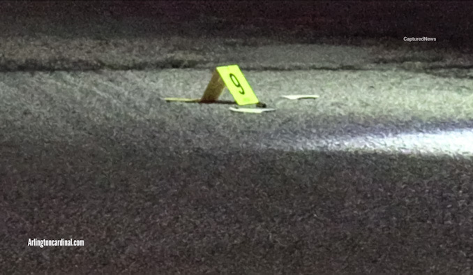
At its longest, the small white debris fragment located at column 301, row 96 measures roughly 0.12 m.
The scene depth at the small white debris fragment located at column 301, row 96 is 3.20 m.
